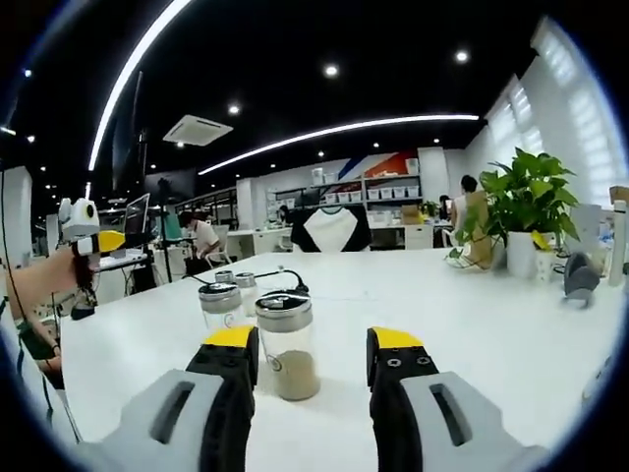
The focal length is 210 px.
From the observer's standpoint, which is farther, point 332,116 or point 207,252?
point 332,116

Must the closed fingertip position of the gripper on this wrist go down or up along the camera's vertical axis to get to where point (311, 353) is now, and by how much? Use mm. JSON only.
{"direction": "down", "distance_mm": 63}

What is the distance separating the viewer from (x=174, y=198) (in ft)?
5.74

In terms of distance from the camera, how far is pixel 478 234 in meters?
0.49

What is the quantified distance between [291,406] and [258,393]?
4.5 centimetres

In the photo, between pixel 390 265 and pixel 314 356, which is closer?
pixel 314 356

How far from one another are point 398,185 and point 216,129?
414.5 cm

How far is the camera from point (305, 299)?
0.19 m

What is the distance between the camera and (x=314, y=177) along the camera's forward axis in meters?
5.46

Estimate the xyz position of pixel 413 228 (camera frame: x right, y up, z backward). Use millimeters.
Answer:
(1341, 91, -2516)

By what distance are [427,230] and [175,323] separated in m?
2.75

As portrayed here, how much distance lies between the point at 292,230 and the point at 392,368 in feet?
3.94

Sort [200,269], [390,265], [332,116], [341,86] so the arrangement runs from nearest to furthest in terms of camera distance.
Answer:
[390,265] < [200,269] < [341,86] < [332,116]

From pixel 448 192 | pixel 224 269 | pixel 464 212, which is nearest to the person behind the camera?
pixel 224 269

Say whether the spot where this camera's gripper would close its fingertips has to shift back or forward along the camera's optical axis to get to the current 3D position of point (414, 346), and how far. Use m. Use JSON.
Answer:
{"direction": "back", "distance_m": 0.049}

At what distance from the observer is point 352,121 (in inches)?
146.82

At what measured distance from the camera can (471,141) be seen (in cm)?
354.7

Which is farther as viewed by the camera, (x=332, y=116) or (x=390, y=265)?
(x=332, y=116)

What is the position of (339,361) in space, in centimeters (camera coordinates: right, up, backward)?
(3.8, -17.3, -24.6)

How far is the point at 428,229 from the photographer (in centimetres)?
240.2

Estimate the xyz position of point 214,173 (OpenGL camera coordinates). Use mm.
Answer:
(-2882, 1841, -5506)

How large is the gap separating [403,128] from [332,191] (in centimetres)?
248.4

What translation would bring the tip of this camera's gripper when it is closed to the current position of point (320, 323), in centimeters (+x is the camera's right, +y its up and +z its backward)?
(0.6, -10.9, -23.9)

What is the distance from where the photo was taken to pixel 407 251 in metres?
0.94

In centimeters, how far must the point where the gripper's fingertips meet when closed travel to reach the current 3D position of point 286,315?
5.3

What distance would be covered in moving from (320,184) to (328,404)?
5.50 meters

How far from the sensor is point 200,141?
3.01 meters
